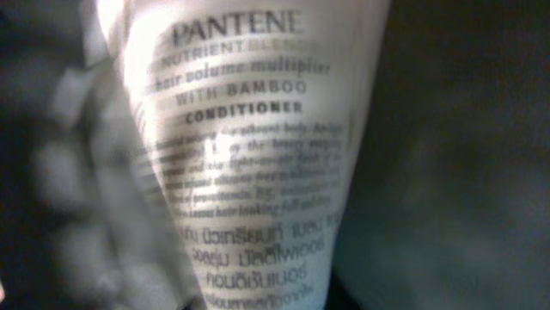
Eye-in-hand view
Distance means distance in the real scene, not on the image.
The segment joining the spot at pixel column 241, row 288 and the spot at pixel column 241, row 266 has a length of 0.6 cm.
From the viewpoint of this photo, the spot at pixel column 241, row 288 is 6.0 cm away.
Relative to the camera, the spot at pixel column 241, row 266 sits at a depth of 5.9 cm.
